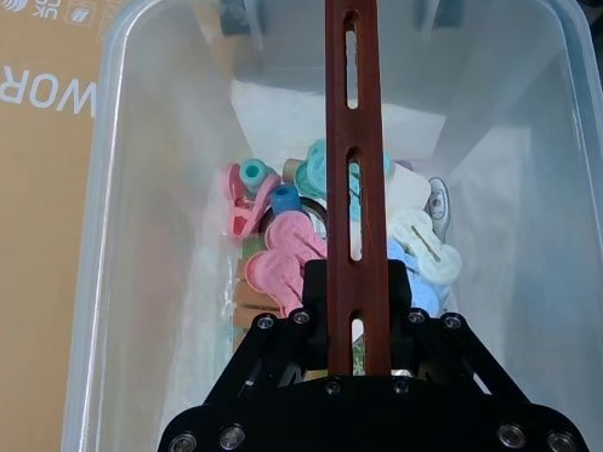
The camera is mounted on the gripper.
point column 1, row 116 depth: 50.1 cm
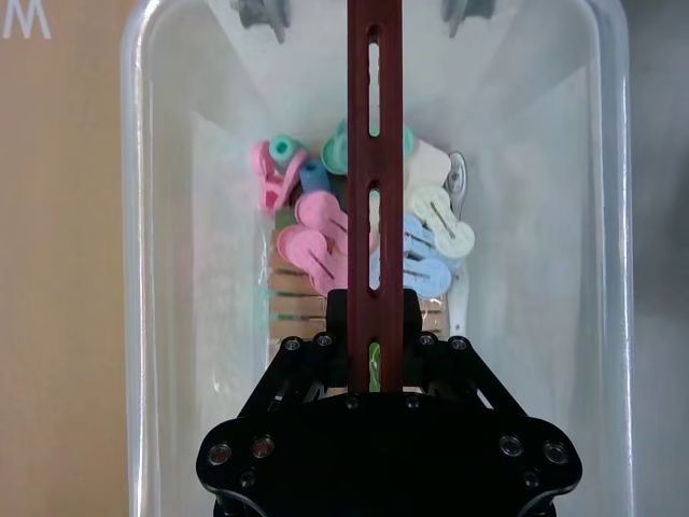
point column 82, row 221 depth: 37.8 cm
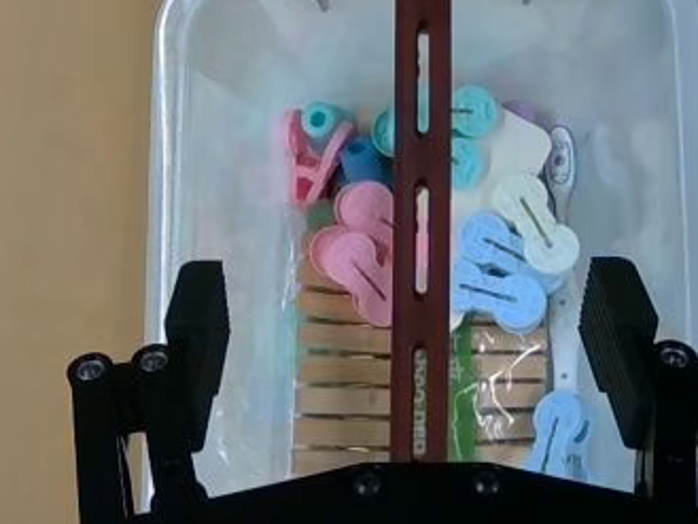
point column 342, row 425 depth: 39.3 cm
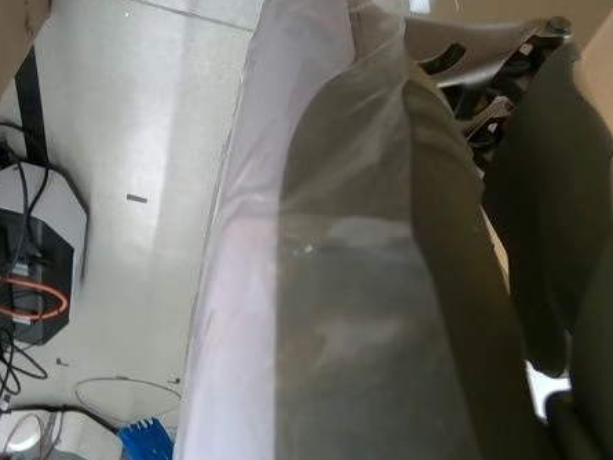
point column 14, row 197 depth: 85.0 cm
